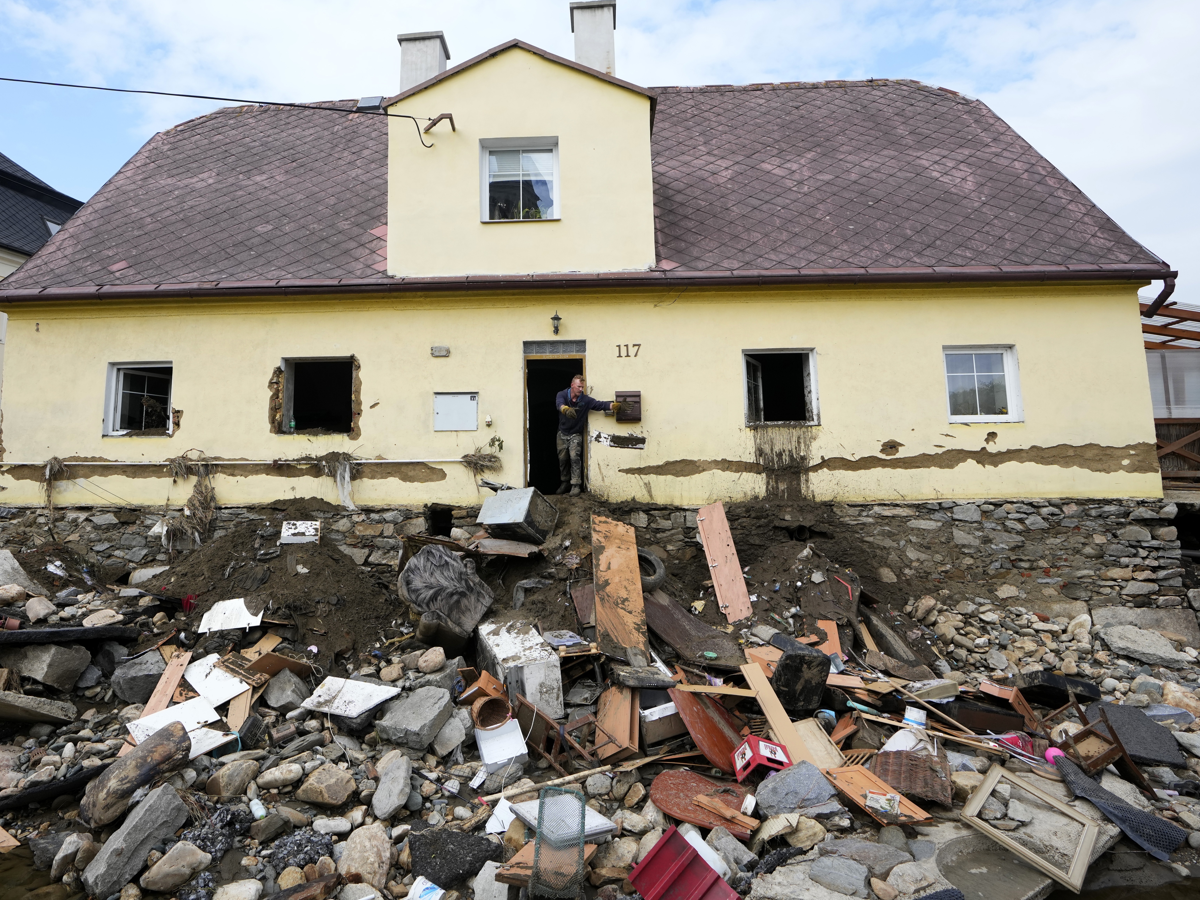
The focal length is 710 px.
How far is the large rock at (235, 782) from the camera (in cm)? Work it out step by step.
Opposite edges: (206, 786), (259, 771)
Real size ≈ 37.0 cm
Size in the image = √((259 − 206)² + (786 − 771)²) = 55 px
Depth = focal length × real size ÷ size in the image = 710 × 37.0 ÷ 55 = 477.6 cm
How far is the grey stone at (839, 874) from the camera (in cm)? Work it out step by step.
Opposite edges: (808, 871), (870, 891)
Real size ≈ 35.3 cm
Size in the image = √((870 − 808)² + (891 − 871)²) = 65 px
Depth = focal length × real size ÷ size in the image = 710 × 35.3 ÷ 65 = 385.6 cm
